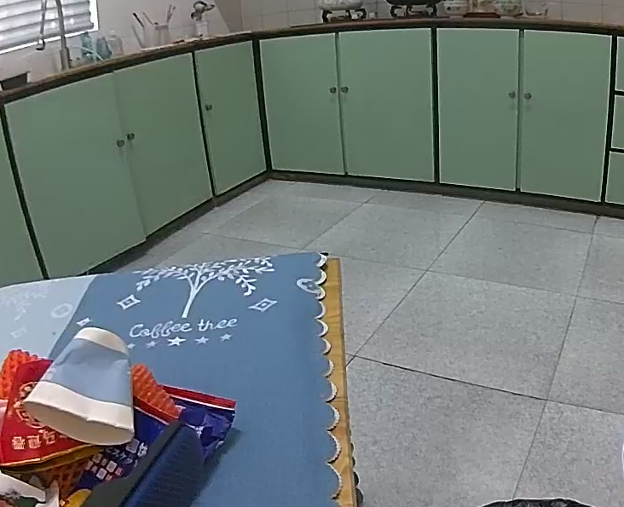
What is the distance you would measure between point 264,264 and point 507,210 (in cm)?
164.0

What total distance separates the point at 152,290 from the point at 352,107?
188.3 cm

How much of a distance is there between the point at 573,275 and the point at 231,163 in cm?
168.1

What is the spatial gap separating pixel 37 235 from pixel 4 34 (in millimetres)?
990

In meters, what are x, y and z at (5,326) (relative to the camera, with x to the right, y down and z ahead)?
(-0.433, 0.094, 0.634)

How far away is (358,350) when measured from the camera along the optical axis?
1.352m

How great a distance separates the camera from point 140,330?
58.8cm

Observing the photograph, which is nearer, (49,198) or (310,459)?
(310,459)

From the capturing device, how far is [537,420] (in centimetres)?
101.6

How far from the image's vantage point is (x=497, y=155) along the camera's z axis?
2.070 metres

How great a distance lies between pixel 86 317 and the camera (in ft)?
2.062

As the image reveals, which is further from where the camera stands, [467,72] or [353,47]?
[353,47]

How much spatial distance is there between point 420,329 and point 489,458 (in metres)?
0.495

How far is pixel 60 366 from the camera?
352mm

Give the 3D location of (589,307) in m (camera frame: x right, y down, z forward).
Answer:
(0.802, 0.155, 1.366)

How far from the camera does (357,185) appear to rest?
8.365 ft

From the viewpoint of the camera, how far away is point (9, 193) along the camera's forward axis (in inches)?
62.36

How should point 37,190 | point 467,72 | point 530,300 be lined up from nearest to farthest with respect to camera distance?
point 530,300 < point 37,190 < point 467,72

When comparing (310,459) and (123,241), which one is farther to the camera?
(123,241)

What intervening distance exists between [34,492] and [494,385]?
104.8 centimetres

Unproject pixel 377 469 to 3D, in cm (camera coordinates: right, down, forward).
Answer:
(11.9, 43.1, 98.2)

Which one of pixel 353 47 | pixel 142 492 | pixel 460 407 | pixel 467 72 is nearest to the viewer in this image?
pixel 142 492

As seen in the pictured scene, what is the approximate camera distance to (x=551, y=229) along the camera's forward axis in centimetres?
184.8
